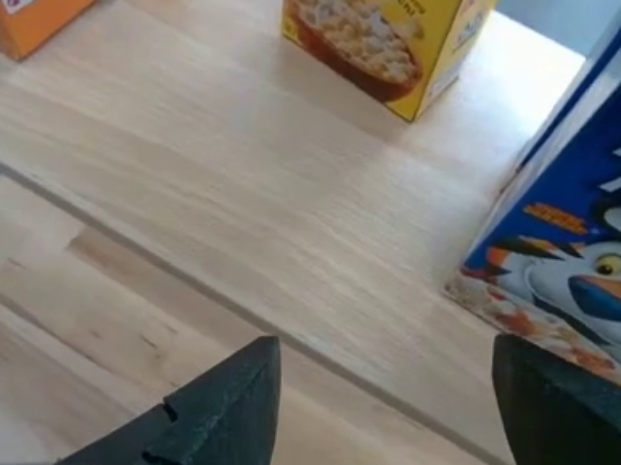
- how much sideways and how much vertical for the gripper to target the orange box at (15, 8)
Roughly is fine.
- 13 cm left, 8 cm up.
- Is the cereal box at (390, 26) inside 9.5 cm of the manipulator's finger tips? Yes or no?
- No.
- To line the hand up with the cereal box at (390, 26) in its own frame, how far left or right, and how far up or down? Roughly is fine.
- 1 cm right, 7 cm up.
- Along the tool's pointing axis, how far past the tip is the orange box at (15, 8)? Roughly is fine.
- Roughly 11 cm.
